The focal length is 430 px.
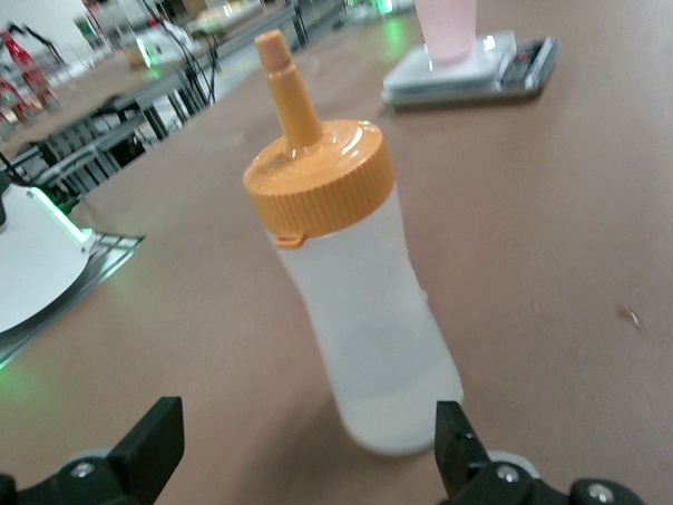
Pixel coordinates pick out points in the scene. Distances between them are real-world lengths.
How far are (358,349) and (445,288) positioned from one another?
13.7 cm

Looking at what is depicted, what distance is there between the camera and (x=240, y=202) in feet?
1.66

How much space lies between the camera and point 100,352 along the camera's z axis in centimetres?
36.9

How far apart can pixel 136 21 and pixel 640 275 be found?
1.74 meters

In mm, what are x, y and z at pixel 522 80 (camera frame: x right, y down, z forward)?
(210, -194, 482)

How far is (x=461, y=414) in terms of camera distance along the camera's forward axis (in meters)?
0.13

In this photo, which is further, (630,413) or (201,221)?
(201,221)

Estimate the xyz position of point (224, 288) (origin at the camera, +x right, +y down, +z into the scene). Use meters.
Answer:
(-0.100, 0.032, 0.385)

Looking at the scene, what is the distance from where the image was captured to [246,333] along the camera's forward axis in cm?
33.1

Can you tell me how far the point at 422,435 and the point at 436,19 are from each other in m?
0.49

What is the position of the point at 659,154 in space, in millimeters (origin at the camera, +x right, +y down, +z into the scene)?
(263, -80, 345)

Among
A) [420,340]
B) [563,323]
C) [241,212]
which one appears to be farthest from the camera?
[241,212]

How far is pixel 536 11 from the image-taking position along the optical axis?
28.53 inches

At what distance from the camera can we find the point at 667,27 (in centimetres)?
52.1

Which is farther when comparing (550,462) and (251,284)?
(251,284)

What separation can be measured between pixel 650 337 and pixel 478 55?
0.43m

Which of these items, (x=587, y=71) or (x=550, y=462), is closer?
(x=550, y=462)

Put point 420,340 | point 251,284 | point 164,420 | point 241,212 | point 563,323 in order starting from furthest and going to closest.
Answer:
point 241,212, point 251,284, point 563,323, point 420,340, point 164,420

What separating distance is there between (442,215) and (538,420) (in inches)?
7.61

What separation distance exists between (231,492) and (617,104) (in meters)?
0.48

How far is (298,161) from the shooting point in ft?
0.47

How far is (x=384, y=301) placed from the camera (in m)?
0.17

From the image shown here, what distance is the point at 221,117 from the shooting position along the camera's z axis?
79.8cm
